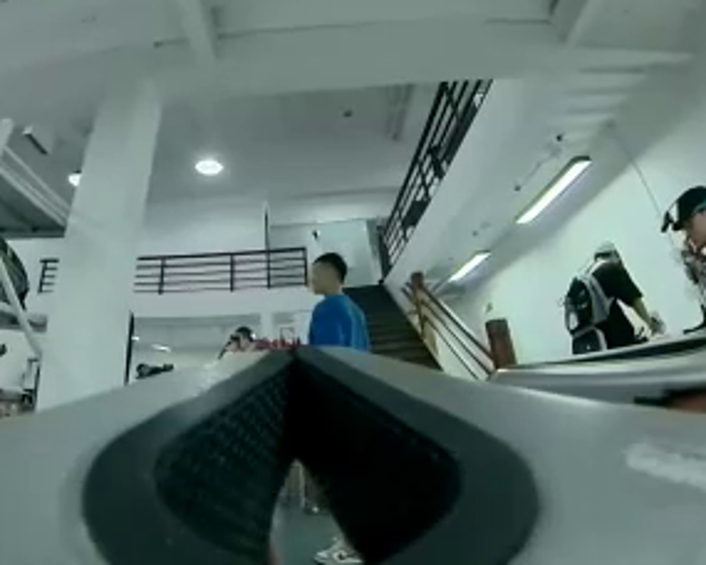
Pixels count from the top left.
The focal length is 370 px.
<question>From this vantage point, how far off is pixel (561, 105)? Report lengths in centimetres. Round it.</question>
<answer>263</answer>
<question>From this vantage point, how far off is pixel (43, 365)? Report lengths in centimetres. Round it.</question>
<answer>109</answer>
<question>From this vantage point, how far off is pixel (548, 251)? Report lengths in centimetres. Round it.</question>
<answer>446</answer>
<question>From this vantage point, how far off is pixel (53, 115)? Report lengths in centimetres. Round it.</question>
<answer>158</answer>
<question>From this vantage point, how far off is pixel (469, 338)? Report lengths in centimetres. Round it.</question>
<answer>401</answer>
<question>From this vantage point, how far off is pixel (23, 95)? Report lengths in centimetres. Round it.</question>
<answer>147</answer>
